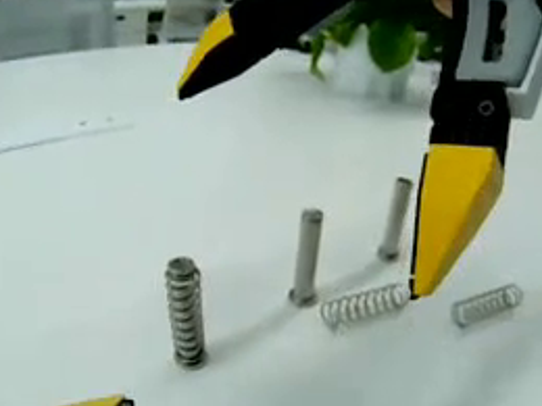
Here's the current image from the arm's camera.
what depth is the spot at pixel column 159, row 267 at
I'd say 28.0 cm.
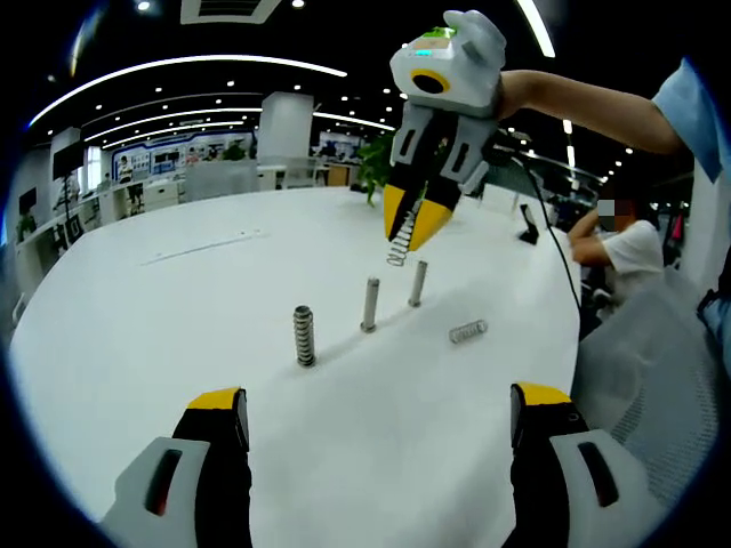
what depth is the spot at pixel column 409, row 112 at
I'd say 18.1 cm.
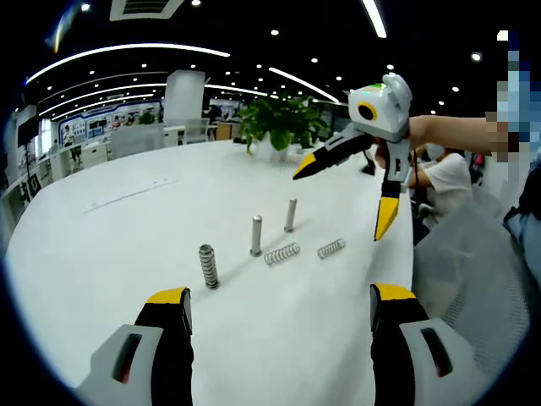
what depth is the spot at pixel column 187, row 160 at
I'd say 65.4 cm.
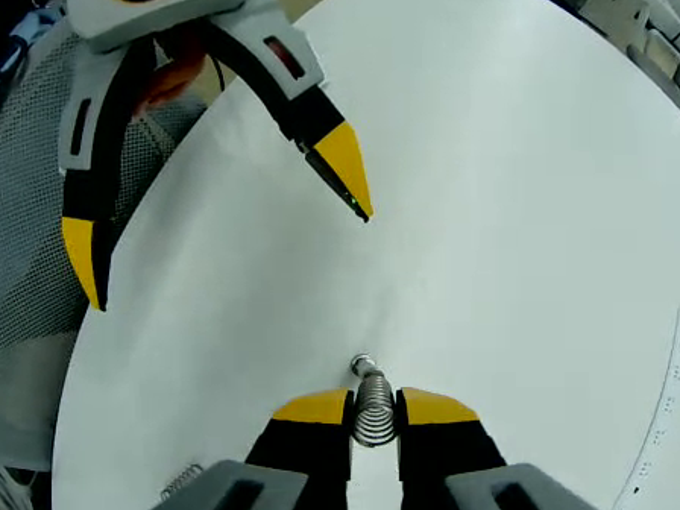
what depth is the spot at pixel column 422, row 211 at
I'd say 24.2 cm.
